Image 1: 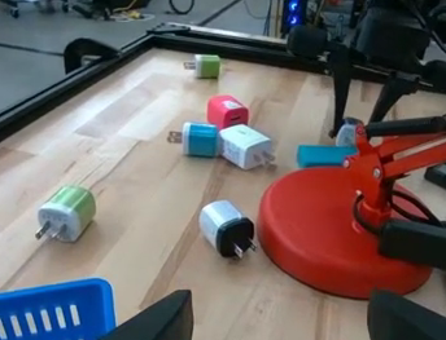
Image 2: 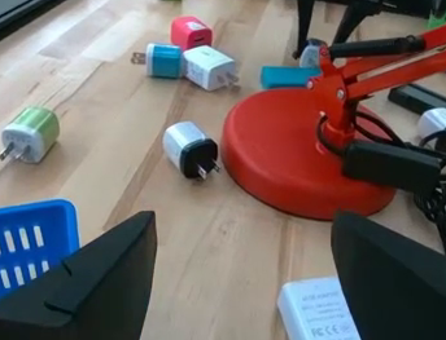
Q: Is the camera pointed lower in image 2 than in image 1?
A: Yes.
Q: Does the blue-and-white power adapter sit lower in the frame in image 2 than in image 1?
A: No.
